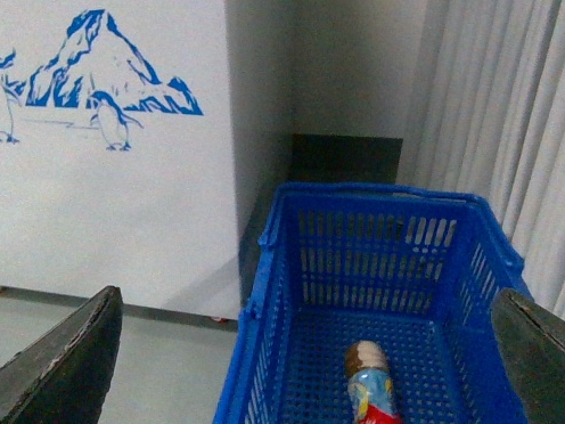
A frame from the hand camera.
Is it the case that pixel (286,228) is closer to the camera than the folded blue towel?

No folded blue towel in this image

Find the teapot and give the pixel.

No teapot in view

At what distance from the camera does the drink appear? Roughly is fine. Spell it out.

Fifty-eight centimetres

